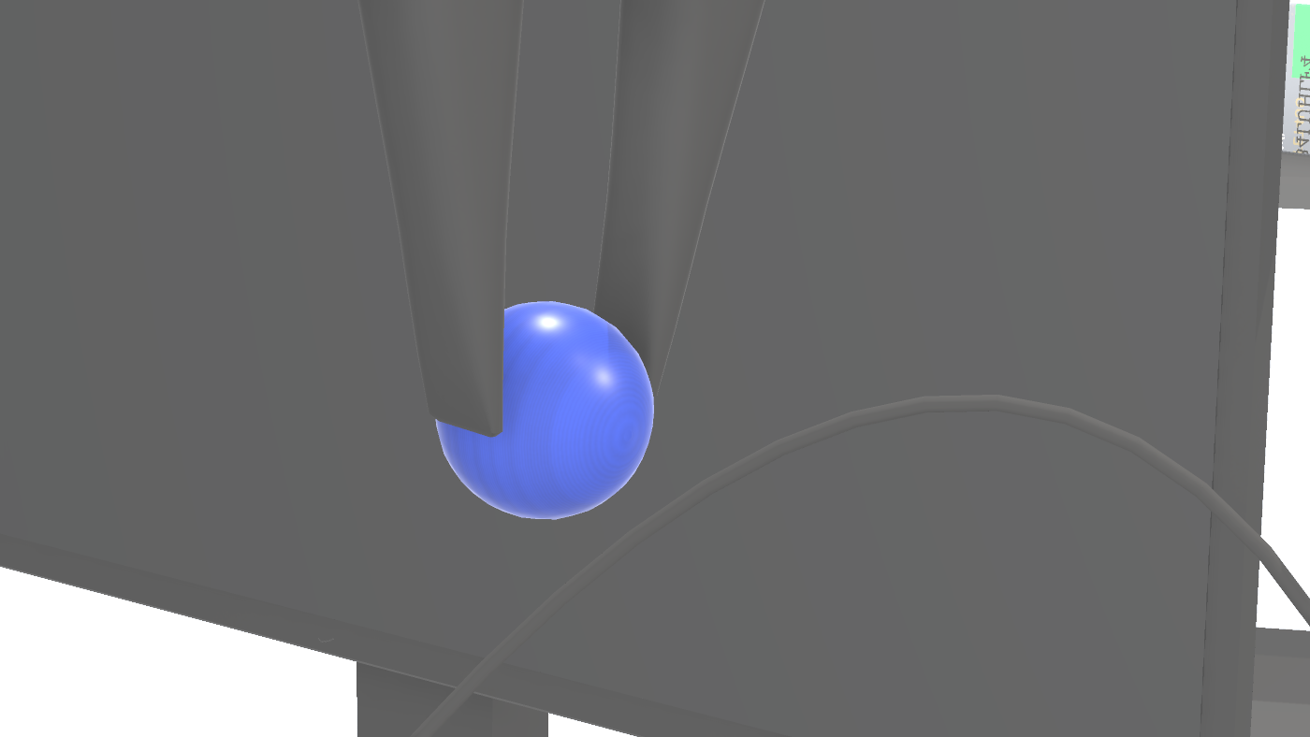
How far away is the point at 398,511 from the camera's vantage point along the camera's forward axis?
3.000ft

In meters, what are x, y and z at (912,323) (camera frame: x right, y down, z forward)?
(0.065, -0.011, 0.790)

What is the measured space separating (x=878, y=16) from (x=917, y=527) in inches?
5.09

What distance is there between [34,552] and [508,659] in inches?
8.13

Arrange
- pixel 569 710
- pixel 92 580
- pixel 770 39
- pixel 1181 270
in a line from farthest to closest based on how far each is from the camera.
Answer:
1. pixel 92 580
2. pixel 569 710
3. pixel 770 39
4. pixel 1181 270

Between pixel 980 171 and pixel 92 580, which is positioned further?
pixel 92 580

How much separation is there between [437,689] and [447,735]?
1.4 cm

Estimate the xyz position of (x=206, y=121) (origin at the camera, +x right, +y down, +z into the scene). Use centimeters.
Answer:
(-13.4, -7.4, 94.2)

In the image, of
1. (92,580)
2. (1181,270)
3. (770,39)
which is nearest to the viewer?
(1181,270)

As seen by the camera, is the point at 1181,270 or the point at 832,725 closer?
the point at 1181,270

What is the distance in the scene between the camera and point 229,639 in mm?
2941

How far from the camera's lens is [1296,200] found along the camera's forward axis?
1425 mm

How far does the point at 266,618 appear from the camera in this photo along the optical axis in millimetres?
958

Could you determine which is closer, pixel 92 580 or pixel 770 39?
pixel 770 39

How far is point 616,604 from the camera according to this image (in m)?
0.87

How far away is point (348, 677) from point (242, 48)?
213.6 cm

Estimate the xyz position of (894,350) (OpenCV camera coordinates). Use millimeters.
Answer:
(60, -5, 795)

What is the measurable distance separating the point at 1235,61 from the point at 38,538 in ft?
1.52

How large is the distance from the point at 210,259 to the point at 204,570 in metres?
0.10

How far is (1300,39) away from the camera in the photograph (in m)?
1.49

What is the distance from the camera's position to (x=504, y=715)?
3.021 feet

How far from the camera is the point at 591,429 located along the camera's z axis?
0.56 metres

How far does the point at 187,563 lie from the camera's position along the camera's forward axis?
976mm
